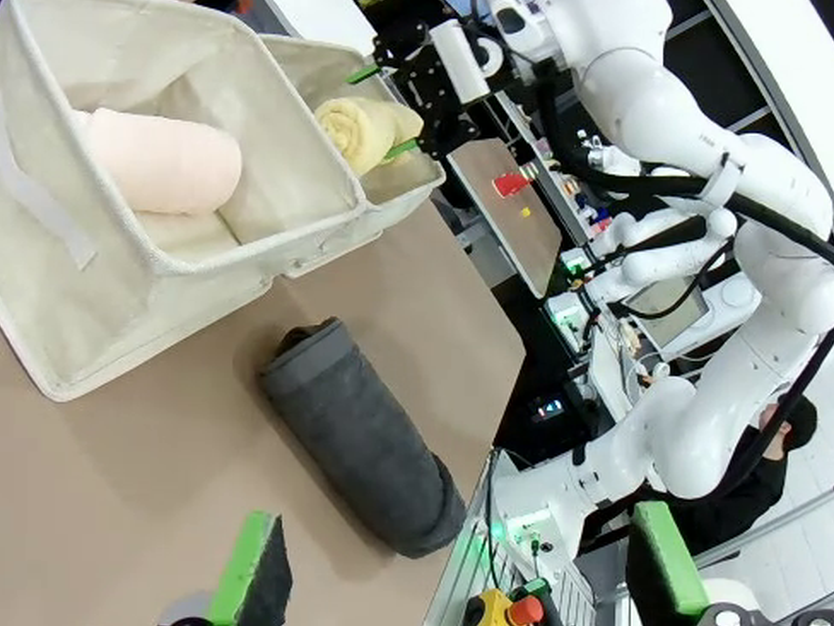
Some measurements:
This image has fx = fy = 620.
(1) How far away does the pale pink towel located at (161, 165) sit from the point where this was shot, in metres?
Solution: The pale pink towel located at (161, 165) has a depth from the camera of 0.413 m.
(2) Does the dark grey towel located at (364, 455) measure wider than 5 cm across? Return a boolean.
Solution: true
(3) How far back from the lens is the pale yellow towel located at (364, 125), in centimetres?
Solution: The camera sees the pale yellow towel located at (364, 125) at a depth of 58.4 cm.
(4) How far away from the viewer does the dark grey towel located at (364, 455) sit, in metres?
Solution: Measured from the camera, the dark grey towel located at (364, 455) is 0.476 m away.
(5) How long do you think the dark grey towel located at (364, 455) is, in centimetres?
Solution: The maximum extent of the dark grey towel located at (364, 455) is roughly 22.4 cm.
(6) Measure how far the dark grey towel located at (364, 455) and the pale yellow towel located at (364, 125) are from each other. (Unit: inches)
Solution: In the real scene, the dark grey towel located at (364, 455) and the pale yellow towel located at (364, 125) are separated by 12.8 in, point to point.
